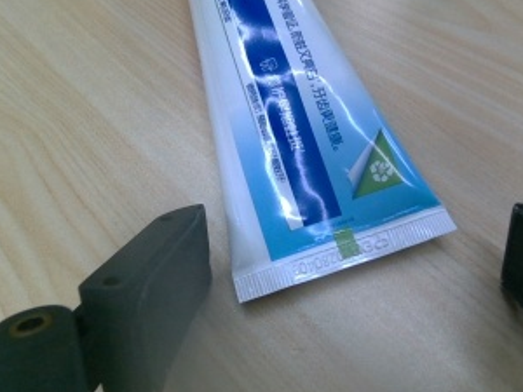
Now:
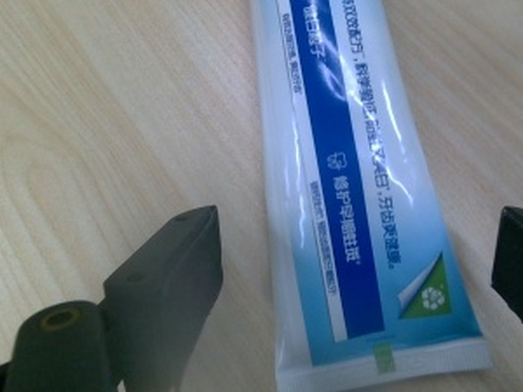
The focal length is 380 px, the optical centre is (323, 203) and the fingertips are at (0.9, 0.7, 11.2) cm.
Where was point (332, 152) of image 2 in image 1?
[263, 59]
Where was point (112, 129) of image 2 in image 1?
[63, 104]
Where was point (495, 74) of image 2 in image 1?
[407, 24]
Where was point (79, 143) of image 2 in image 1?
[30, 119]
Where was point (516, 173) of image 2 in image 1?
[443, 87]
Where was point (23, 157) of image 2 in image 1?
out of view
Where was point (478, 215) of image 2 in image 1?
[416, 122]
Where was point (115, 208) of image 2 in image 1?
[64, 165]
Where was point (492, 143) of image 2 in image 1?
[415, 69]
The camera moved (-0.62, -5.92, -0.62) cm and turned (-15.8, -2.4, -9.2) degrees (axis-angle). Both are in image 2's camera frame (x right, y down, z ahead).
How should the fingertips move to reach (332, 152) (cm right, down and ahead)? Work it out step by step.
Same point in image 1: (263, 59)
Lens distortion: small
Without the rotation = (263, 59) rotated by (15.8, 2.4, 9.2) degrees = (308, -86)
Parallax in y = -86 − 152 = -238 px
Pixels from centre = -86 − 203 = -289 px
Depth = (focal length × move down − pixels from centre × move ahead) / parallax = (380 × (-5.92) − (-289) × (-0.62)) / (-238) = (-2249.6 − 179.18) / (-238) = -2428.78 / (-238) = 10.2 cm
Right of the camera = (x − centre x) × depth / focal length = (332 − 323) × 10.2 / 380 = 0.2 cm
Down from the camera = (y − centre y) × depth / focal length = (152 − 203) × 10.2 / 380 = -1.4 cm
From the fingertips = (right, down, depth) − fingertips = (0.2, -1.4, 10.2) − (0.9, 0.7, 11.2) = (-0.7, -2.1, -1.0) cm
Between the fingers? no
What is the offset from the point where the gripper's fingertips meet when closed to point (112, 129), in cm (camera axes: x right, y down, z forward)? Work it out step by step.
Same point in image 1: (63, 104)
Lens distortion: small
Without the rotation = (63, 104) rotated by (15.8, 2.4, 9.2) degrees = (82, -61)
Parallax in y = -61 − 129 = -190 px
Pixels from centre = -61 − 203 = -264 px
Depth = (focal length × move down − pixels from centre × move ahead) / parallax = (380 × (-5.92) − (-264) × (-0.62)) / (-190) = (-2249.6 − 163.68) / (-190) = -2413.28 / (-190) = 12.7 cm
Right of the camera = (x − centre x) × depth / focal length = (112 − 323) × 12.7 / 380 = -7.1 cm
Down from the camera = (y − centre y) × depth / focal length = (129 − 203) × 12.7 / 380 = -2.5 cm
From the fingertips = (right, down, depth) − fingertips = (-7.1, -2.5, 12.7) − (0.9, 0.7, 11.2) = (-8.0, -3.2, 1.5) cm
Between the fingers? no
